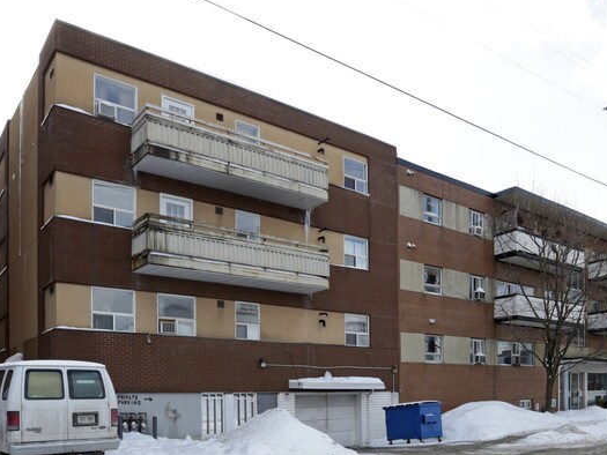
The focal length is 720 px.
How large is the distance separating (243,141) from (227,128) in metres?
0.62

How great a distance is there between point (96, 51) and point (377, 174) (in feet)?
39.4

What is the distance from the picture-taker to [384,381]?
2672cm

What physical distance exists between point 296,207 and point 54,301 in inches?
355

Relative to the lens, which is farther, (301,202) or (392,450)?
(301,202)

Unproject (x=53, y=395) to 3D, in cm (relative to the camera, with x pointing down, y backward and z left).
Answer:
(295, -1278, 438)

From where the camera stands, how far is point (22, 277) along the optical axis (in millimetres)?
22447

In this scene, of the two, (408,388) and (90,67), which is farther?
(408,388)

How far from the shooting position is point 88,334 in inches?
740

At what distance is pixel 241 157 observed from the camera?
21.7m

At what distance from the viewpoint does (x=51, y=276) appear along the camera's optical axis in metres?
19.0

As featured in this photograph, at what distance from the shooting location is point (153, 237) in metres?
19.3

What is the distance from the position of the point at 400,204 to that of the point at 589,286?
34.8 feet

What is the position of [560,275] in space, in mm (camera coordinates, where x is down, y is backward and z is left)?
(2074, -30639, -11096)

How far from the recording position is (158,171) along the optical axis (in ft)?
68.6

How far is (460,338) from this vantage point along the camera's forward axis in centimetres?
3126

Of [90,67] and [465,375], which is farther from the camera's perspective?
[465,375]

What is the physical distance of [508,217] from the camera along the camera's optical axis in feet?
110

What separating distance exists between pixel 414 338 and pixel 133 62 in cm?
1545

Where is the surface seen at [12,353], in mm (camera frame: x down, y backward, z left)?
(4132, -23815, 9496)

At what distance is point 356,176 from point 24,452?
58.1 feet

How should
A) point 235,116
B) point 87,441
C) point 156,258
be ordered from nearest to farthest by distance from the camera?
point 87,441
point 156,258
point 235,116

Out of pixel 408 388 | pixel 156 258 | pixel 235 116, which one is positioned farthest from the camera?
pixel 408 388
